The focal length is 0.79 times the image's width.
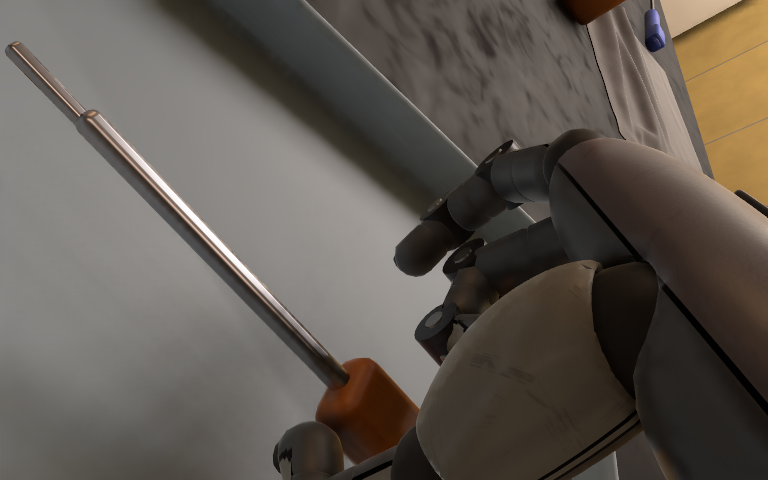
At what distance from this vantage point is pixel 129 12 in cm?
17.1

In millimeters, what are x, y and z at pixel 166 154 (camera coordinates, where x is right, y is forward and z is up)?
(-58, 163, 23)

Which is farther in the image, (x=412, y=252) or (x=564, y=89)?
(x=564, y=89)

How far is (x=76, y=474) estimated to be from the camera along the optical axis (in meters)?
0.12

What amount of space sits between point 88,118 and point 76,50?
5.7cm

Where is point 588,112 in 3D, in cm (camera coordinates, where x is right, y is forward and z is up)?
(16.6, 49.4, 10.4)

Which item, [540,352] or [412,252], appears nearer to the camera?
[540,352]

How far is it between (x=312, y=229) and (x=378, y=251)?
0.102 ft

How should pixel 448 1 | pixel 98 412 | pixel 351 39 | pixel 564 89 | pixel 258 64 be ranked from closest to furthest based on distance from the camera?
pixel 98 412, pixel 258 64, pixel 351 39, pixel 448 1, pixel 564 89

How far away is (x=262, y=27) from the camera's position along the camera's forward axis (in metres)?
0.20

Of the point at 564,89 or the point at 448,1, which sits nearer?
the point at 448,1

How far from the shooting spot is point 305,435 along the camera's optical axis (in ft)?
0.39

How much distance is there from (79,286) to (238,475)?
0.06 meters

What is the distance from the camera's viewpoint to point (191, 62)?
0.598 ft

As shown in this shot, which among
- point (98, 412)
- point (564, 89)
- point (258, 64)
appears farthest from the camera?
point (564, 89)

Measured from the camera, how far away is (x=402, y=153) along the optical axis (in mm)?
239

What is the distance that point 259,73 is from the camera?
20.4 cm

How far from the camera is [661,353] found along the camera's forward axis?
6.9 cm

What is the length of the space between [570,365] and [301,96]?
164mm

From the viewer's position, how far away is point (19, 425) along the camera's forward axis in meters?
0.12

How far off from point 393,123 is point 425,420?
0.15m

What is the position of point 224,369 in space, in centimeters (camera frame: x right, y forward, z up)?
(-4.0, 15.3, -3.3)

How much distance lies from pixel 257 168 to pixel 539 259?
93 mm
